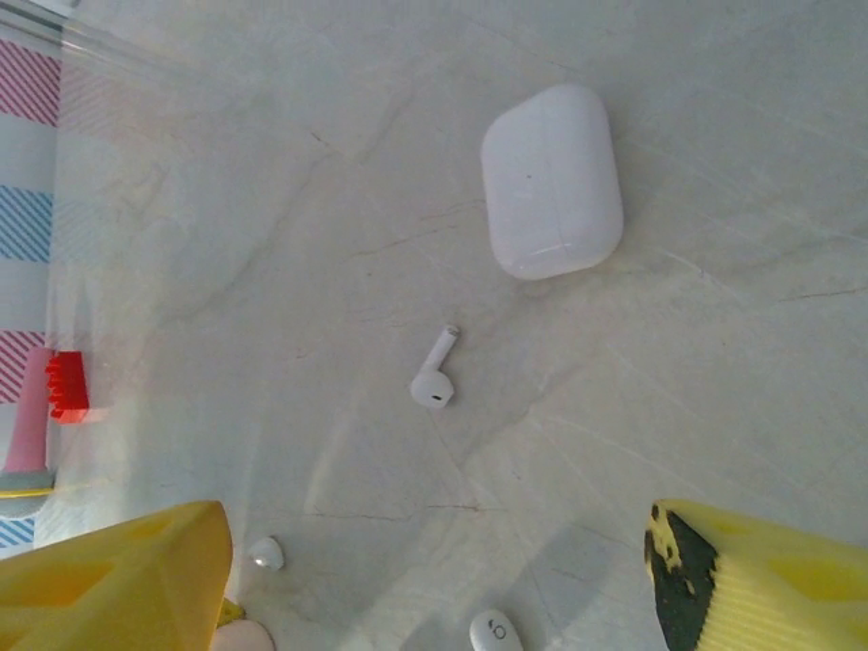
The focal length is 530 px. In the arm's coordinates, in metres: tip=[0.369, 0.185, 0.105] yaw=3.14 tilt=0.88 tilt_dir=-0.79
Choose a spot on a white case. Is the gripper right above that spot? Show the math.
White case: at (552, 178)
Where the gripper would land: (632, 467)
Offset right in the image ~ -0.010 m
Offset up in the image ~ 0.088 m
Image right, in the arm's axes = (cos(yaw), sin(yaw)) = (cos(3.14), sin(3.14)) = (-1.000, 0.002)
Image up, in the arm's axes = (-sin(yaw), cos(yaw)) = (-0.002, -1.000)
Move = offset right * image right + offset up * image up = -0.010 * (-1.000, 0.002) + 0.088 * (-0.002, -1.000) = (0.010, -0.088) m
Target = tip + move = (0.369, 0.185) + (0.010, -0.088) = (0.379, 0.097) m
Length of the move = sqrt(0.010**2 + (-0.088)**2) = 0.089 m
Lined up (within 0.02 m)? 0.089 >= 0.02, so no
